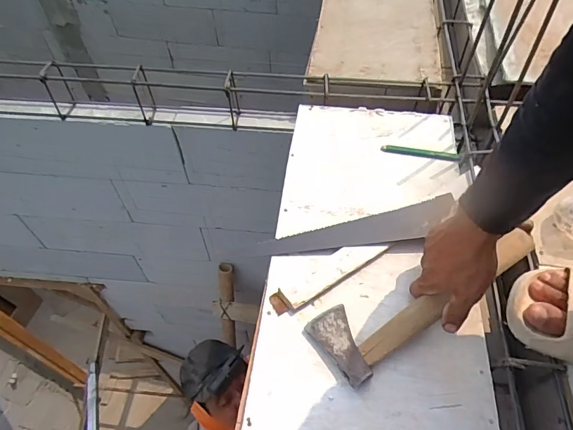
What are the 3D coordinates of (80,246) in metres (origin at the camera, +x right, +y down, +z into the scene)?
(-0.745, 0.115, 1.453)

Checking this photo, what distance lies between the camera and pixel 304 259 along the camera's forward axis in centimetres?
58.6

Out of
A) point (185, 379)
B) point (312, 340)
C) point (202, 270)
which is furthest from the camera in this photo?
point (202, 270)

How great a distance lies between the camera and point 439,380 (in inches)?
18.87

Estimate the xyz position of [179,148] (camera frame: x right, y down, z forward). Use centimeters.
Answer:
(-26.6, -16.5, 100.0)

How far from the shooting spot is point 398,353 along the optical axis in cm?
49.6

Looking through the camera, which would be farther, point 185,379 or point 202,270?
point 202,270

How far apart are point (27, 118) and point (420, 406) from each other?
1.031m

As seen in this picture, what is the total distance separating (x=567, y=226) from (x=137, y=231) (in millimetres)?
1165

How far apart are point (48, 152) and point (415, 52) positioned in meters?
0.960

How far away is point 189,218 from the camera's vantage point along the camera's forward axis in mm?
1244

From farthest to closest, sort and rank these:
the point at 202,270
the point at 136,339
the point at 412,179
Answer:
the point at 136,339, the point at 202,270, the point at 412,179

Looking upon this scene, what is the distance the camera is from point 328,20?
1.030 m

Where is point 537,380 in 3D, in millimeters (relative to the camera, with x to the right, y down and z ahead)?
(336, 221, 538)

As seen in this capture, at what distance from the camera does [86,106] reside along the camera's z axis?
38.62 inches

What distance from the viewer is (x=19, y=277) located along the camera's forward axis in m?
1.705

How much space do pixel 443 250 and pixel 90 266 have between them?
4.730 feet

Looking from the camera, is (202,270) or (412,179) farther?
(202,270)

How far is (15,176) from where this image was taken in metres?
1.161

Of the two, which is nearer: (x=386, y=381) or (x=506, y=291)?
(x=386, y=381)

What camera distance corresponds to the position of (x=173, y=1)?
2305 millimetres

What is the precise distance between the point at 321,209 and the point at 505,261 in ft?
0.887

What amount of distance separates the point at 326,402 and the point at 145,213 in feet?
3.104
